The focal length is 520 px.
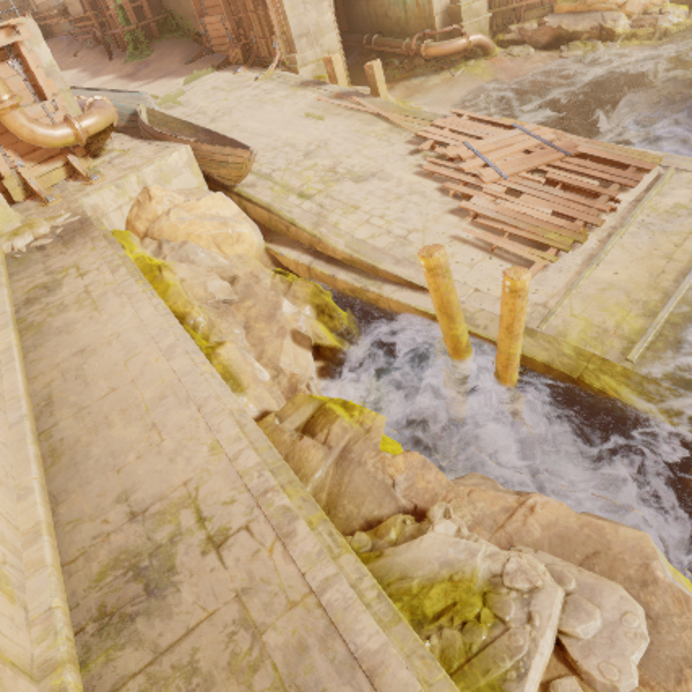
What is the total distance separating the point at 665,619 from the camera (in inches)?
170

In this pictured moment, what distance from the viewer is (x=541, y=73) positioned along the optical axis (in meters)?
18.1

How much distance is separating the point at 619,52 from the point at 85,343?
2015 centimetres

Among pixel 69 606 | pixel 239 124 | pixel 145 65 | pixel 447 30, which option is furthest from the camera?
pixel 145 65

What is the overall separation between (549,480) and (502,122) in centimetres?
919

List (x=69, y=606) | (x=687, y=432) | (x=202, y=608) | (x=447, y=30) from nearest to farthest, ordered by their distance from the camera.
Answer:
1. (x=202, y=608)
2. (x=69, y=606)
3. (x=687, y=432)
4. (x=447, y=30)

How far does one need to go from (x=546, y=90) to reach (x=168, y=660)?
64.0ft

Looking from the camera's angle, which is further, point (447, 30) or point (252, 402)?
point (447, 30)

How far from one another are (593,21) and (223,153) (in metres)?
15.5

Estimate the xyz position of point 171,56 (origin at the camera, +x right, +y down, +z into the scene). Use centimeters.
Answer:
(-736, -1221, 2026)

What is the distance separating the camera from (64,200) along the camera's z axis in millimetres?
10658

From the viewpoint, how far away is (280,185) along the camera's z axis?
40.2ft

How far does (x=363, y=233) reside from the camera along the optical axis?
10.7 m

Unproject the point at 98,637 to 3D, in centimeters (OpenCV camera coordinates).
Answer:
(-159, 183, 353)

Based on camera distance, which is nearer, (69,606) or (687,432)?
(69,606)

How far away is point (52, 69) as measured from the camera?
11027 millimetres

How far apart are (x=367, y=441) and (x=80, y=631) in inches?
133

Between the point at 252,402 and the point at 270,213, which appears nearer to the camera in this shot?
the point at 252,402

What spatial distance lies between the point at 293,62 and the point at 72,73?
11695 millimetres

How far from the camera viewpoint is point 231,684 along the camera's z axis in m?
3.16

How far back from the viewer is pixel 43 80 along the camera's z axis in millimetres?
10714

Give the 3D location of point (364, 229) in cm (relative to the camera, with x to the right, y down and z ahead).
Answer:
(38, -250, 1080)

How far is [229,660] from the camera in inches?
128
